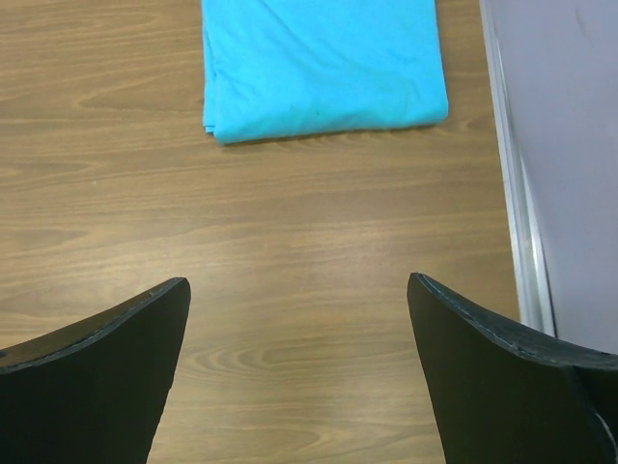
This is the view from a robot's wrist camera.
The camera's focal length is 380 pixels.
Query: What depth does the camera see the spot at pixel 170,217 at?
Options: 99.7 inches | 15.4 inches | 28.7 inches | 53.5 inches
Result: 15.4 inches
Query: How far is the spot at pixel 165,363 from where the picture was taken?
Options: 4.9 inches | 3.0 inches | 1.8 inches
Result: 4.9 inches
Query: Determine whether the spot at pixel 92,127 is positioned at a distance of less than 30 inches from the camera.
Options: Yes | No
Result: Yes
Query: quick q: the spot at pixel 104,257 under 6.5 inches from the cam?
Options: No | Yes
Result: No
Query: In this photo, does the spot at pixel 193,30 lie less than 7 inches from the point the shot was taken from?
Options: No | Yes
Result: No
Query: depth from camera for the spot at pixel 479,210
Options: 14.8 inches | 30.4 inches | 7.2 inches | 62.3 inches
Result: 14.8 inches
